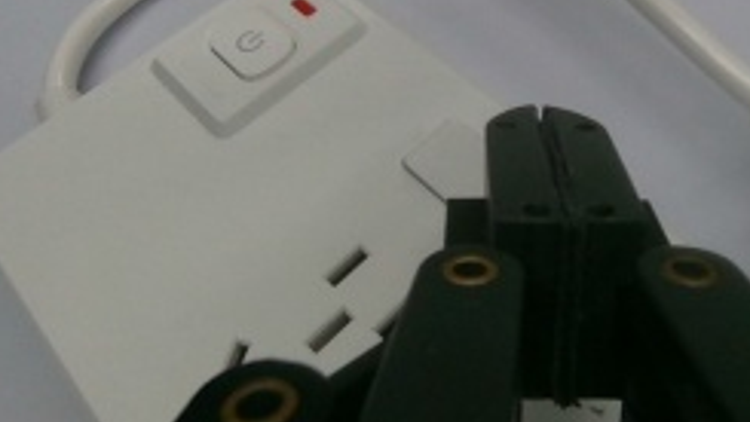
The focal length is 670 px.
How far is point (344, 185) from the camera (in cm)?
12.1
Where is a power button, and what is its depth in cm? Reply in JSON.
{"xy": [255, 44], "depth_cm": 13.8}
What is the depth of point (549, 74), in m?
0.17
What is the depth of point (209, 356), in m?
0.11
